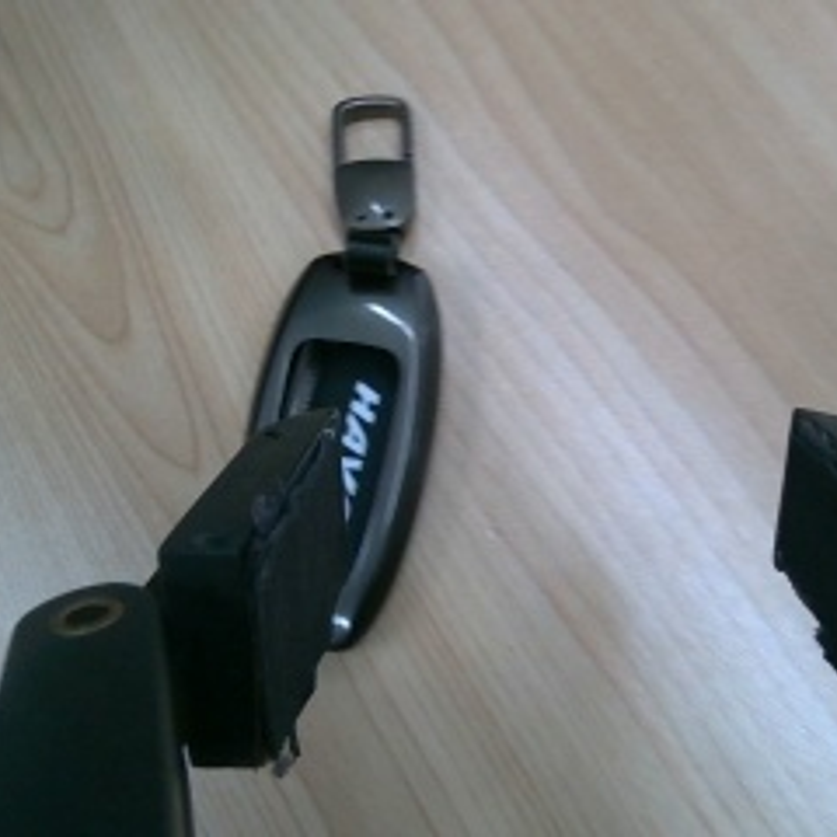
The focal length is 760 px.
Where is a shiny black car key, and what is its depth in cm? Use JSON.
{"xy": [357, 343], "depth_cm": 16.8}
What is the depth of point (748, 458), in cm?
18.0
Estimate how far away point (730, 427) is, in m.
0.18
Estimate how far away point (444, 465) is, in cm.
18.0
